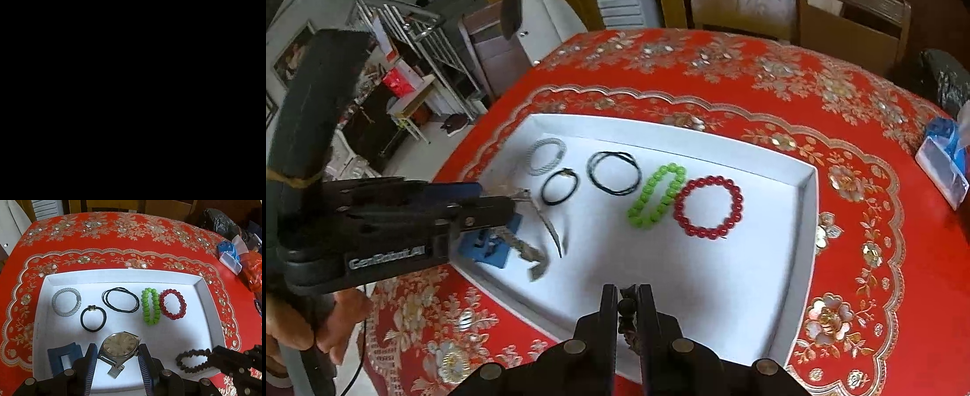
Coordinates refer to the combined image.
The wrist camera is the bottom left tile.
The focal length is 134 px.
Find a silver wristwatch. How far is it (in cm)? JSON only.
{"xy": [119, 345], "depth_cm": 12.3}
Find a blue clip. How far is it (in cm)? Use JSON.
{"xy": [63, 358], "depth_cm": 19.4}
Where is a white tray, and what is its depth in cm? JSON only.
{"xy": [203, 313], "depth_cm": 25.5}
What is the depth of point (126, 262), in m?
0.29
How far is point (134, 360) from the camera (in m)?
0.21
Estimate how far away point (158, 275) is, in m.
0.25
